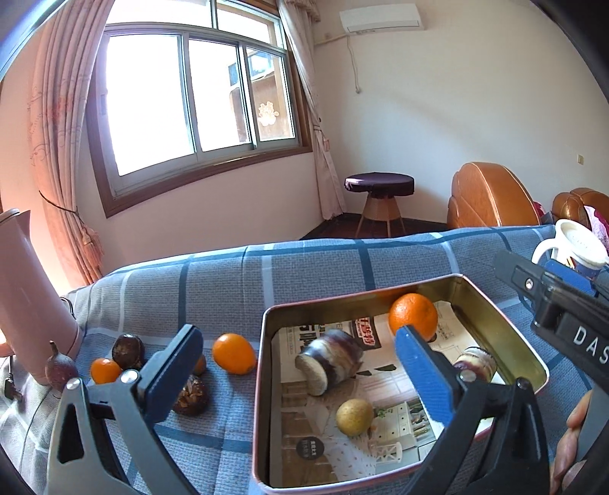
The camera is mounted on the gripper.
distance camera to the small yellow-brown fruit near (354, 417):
12.2 centimeters
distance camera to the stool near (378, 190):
172.4 centimeters
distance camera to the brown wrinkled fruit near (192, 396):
15.0 centimeters
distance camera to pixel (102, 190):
70.6 centimeters
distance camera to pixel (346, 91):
188.1 centimeters
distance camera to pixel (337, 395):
15.9 centimeters
